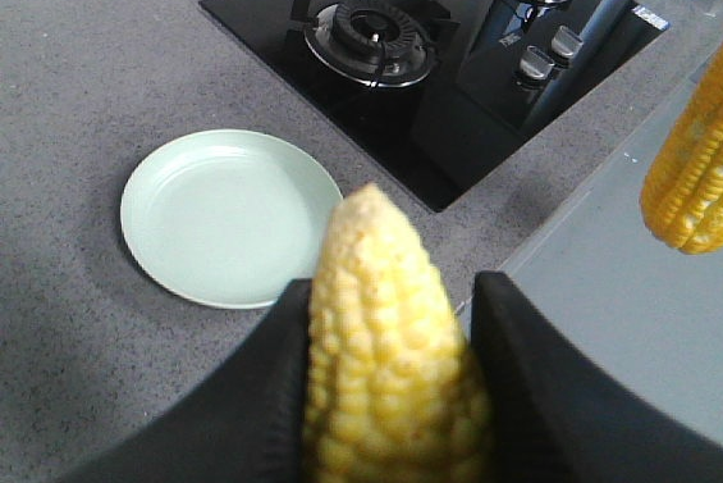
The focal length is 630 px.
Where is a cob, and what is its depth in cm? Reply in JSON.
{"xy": [397, 410], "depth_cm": 8.4}
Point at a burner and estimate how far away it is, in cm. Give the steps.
Position in the image: (365, 37)
Endpoints: (316, 15), (429, 71)
Apparent size = sqrt((429 - 316)**2 + (71 - 15)**2) = 126 px
Physical size ~ 16.1 cm
Distance from the camera = focal length * physical size / apparent size = 630 * 16.1 / 126 = 80.5 cm
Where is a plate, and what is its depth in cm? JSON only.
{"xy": [225, 210], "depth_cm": 58.3}
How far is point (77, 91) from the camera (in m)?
0.636
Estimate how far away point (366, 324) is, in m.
0.094
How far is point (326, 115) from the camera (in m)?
0.718
